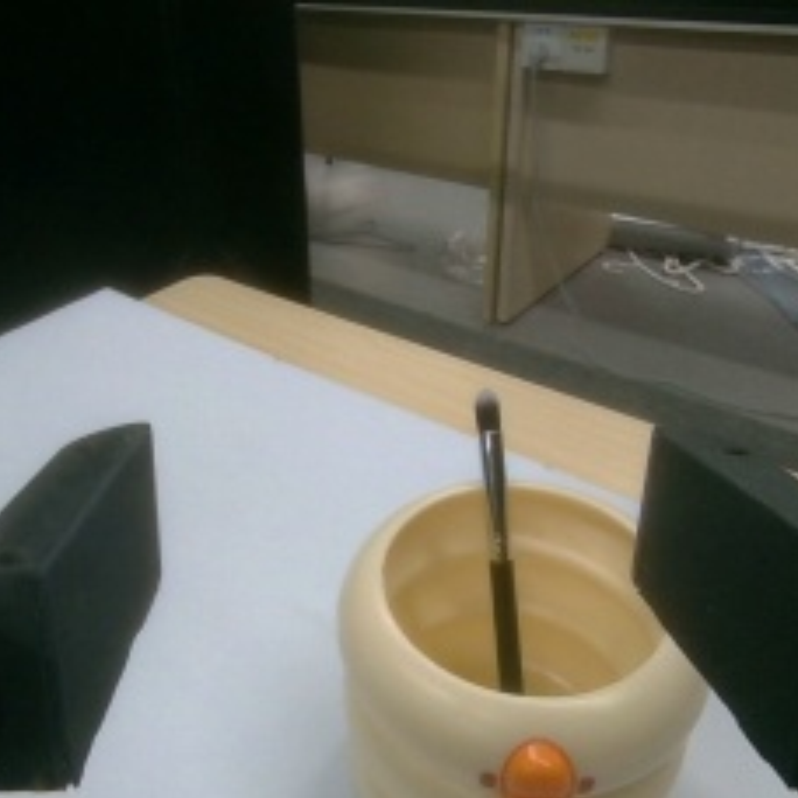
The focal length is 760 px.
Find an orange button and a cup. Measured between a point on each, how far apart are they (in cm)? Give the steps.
Orange button: pixel (537, 778), depth: about 17.6 cm
Cup: pixel (481, 761), depth: about 18.2 cm
Difference in the image plane: about 1.2 cm
Depth difference = 18.2 - 17.6 = 0.6 cm
Straight-line distance = sqrt(difference in the image plane^2 + depth difference^2) = sqrt(1.2^2 + 0.6^2) = 1.3 cm
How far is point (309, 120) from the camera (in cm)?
190.5
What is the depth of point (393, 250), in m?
2.295
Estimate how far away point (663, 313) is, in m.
1.899
